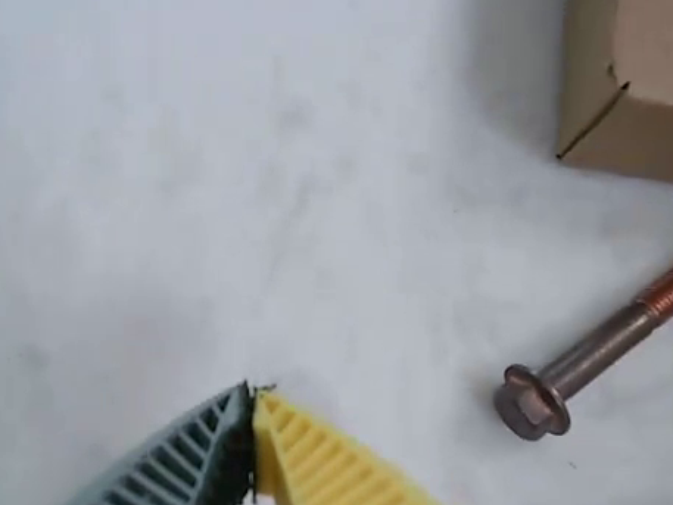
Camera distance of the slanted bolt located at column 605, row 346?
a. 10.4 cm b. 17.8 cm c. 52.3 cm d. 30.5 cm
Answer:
b.
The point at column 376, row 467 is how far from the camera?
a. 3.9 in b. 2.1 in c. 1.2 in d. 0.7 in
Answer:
a.
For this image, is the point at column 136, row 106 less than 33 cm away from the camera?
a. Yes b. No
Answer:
a.
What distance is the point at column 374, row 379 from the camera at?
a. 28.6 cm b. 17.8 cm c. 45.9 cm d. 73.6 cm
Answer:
b.
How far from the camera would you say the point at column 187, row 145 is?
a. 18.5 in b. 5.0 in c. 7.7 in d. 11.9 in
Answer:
c.
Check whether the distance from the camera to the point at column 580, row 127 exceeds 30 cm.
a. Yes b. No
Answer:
b.
